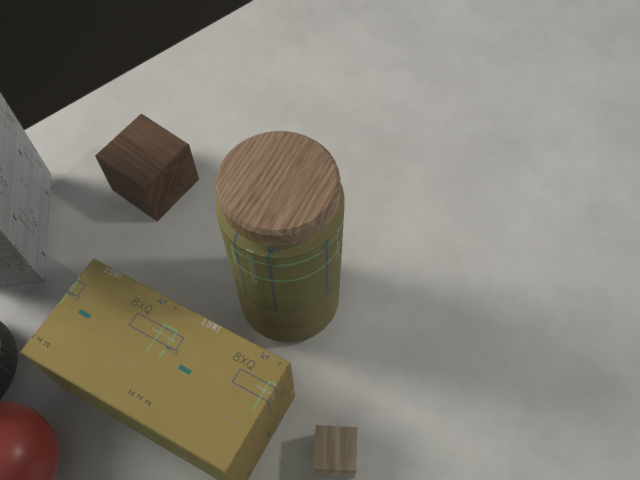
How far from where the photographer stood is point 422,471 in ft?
1.36

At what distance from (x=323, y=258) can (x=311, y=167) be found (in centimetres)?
5.0

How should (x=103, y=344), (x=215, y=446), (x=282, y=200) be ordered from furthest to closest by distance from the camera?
(x=103, y=344) > (x=215, y=446) > (x=282, y=200)

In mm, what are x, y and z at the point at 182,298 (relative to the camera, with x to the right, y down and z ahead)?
(-95, 40, 468)

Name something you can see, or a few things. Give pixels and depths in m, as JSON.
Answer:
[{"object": "box", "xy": [164, 371], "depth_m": 0.370}, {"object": "block", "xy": [148, 166], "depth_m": 0.464}]

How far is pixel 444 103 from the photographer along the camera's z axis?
0.55m

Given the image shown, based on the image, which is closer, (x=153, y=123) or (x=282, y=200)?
(x=282, y=200)

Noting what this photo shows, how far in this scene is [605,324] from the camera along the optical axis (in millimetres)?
459

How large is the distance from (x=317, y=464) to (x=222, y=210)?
6.37 inches

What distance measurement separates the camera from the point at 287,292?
37.5 centimetres

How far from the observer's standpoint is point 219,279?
47.5 centimetres

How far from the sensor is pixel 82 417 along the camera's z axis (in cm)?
42.8

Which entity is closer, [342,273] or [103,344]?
[103,344]

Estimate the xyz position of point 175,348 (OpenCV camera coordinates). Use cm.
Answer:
(-8.0, 6.0, 37.7)

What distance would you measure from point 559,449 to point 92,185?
0.37 meters

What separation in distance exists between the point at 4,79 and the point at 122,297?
25.57 inches

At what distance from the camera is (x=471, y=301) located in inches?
18.37

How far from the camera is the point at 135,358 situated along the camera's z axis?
0.37 metres
